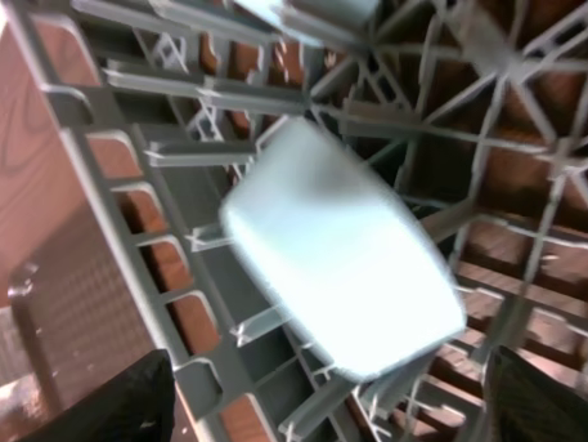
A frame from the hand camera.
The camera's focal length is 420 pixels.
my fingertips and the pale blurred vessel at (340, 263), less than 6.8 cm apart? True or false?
True
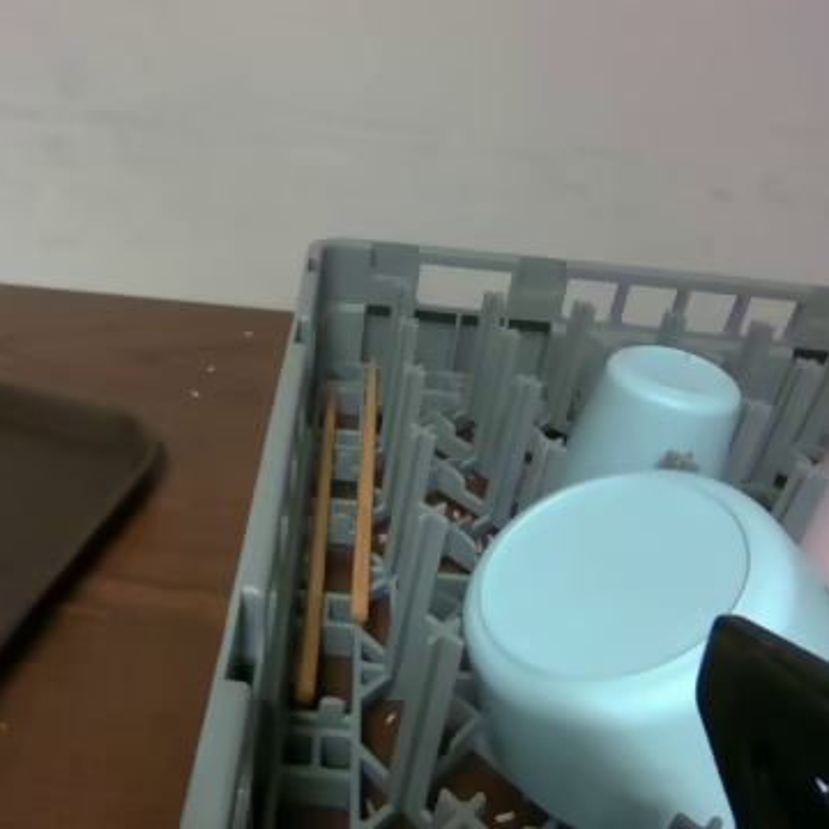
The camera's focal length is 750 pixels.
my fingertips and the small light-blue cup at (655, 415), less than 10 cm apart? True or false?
False
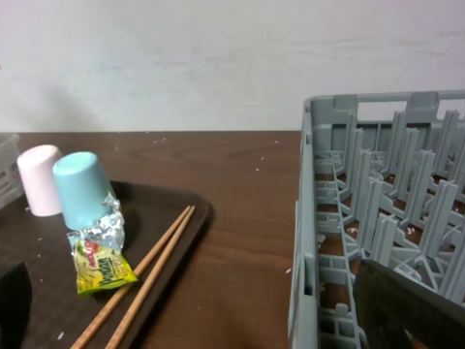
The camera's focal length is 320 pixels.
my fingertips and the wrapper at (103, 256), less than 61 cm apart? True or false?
True
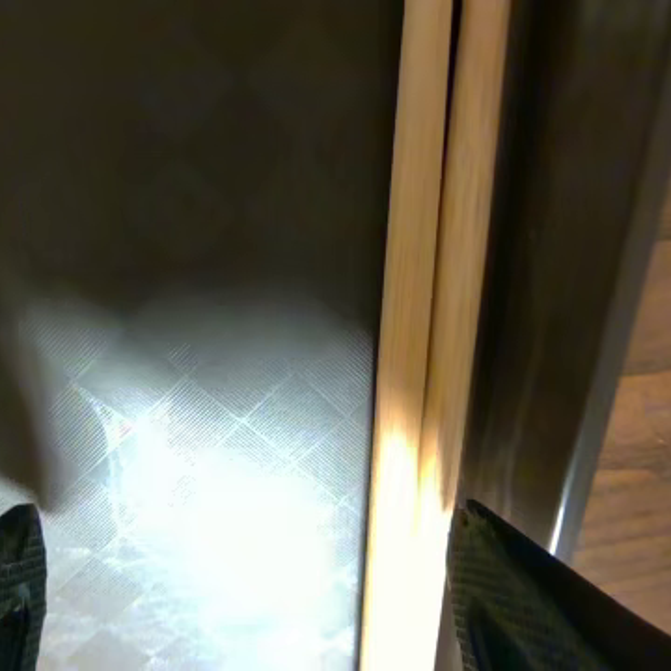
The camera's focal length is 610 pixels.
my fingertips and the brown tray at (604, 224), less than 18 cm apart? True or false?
True
